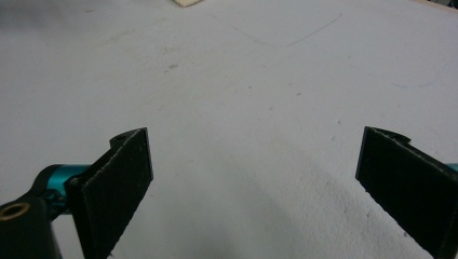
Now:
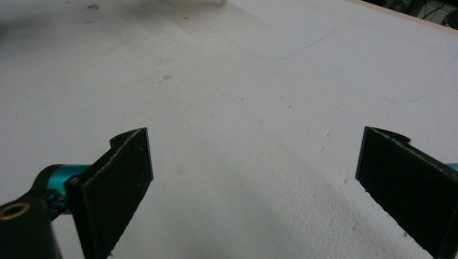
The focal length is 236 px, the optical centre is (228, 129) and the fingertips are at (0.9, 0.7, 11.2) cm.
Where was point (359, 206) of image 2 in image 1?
[366, 200]
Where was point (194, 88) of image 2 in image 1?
[200, 77]
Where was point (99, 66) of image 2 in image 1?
[102, 56]
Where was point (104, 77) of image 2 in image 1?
[107, 67]
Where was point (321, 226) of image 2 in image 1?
[328, 223]
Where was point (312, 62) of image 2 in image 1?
[320, 47]
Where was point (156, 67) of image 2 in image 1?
[160, 56]
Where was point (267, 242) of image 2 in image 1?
[274, 237]
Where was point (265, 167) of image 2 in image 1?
[275, 157]
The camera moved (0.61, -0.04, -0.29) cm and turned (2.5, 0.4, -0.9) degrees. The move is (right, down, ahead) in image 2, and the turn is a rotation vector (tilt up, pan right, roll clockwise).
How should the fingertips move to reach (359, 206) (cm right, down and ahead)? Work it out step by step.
Same point in image 1: (366, 200)
Lens distortion: small
Without the rotation = (366, 200) rotated by (-2.5, -0.4, 0.9) degrees = (365, 213)
Disparity in y = 213 - 206 = 7 px, too small to triangulate
Depth ≈ 15.1 cm
Right of the camera = (x - centre x) * depth / focal length = (359 - 228) * 15.1 / 236 = 8.4 cm
Down from the camera = (y - centre y) * depth / focal length = (206 - 129) * 15.1 / 236 = 4.9 cm
From the fingertips = (right, down, depth) - fingertips = (8.4, 4.9, 15.1) - (0.9, 0.7, 11.2) = (7.5, 4.2, 3.9) cm
Between the fingers? no
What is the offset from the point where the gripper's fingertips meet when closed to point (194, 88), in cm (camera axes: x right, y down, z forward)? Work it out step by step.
Same point in image 1: (200, 77)
Lens distortion: small
Without the rotation = (200, 77) rotated by (-2.5, -0.4, 0.9) degrees = (199, 87)
Disparity in x = 199 - 194 = 5 px, too small to triangulate
Depth ≈ 23.0 cm
Right of the camera = (x - centre x) * depth / focal length = (194 - 228) * 23.0 / 236 = -3.3 cm
Down from the camera = (y - centre y) * depth / focal length = (88 - 129) * 23.0 / 236 = -4.0 cm
From the fingertips = (right, down, depth) - fingertips = (-3.3, -4.0, 23.0) - (0.9, 0.7, 11.2) = (-4.2, -4.7, 11.8) cm
Between the fingers? no
